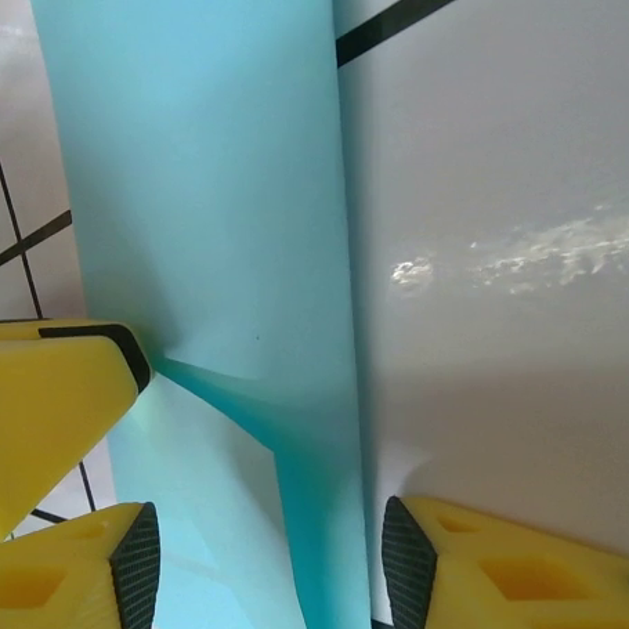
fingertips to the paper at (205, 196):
6cm.
